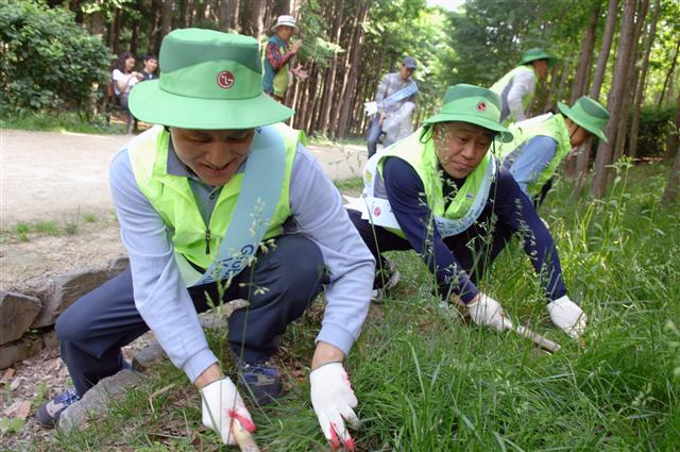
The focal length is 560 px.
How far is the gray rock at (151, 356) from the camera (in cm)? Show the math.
Opposite edges: (131, 367), (163, 350)
Physical size ≈ 14.6 cm
Size in pixels = sqrt((163 - 131)^2 + (367 - 350)^2) = 36 px
Distance = focal length * physical size / size in pixels = 560 * 14.6 / 36 = 227.1 cm
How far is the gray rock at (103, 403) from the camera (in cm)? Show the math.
Opposite edges: (60, 431), (135, 371)
Physical size ≈ 33.5 cm
Size in pixels = sqrt((135 - 60)^2 + (431 - 371)^2) = 96 px
Distance = focal length * physical size / size in pixels = 560 * 33.5 / 96 = 195.4 cm
